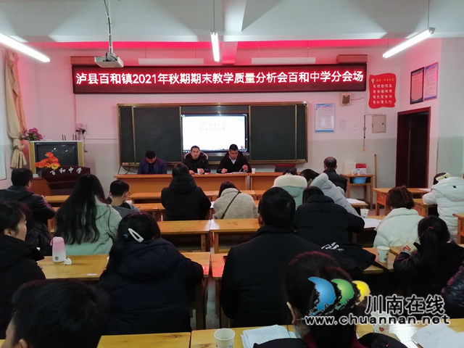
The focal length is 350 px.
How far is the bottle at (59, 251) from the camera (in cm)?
205.6
